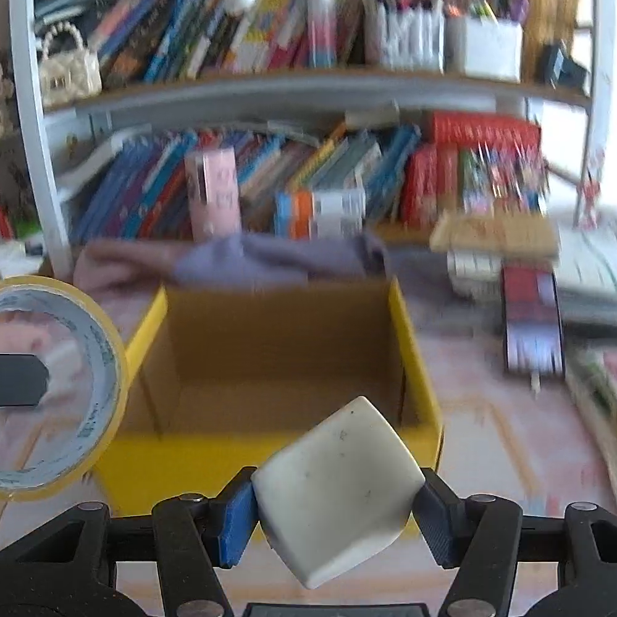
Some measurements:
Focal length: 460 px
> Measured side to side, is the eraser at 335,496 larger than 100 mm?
No.
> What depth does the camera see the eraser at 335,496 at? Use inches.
4.9 in.
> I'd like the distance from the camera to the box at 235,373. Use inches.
19.7 in.
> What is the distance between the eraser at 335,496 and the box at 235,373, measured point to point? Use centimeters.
39.4 cm.
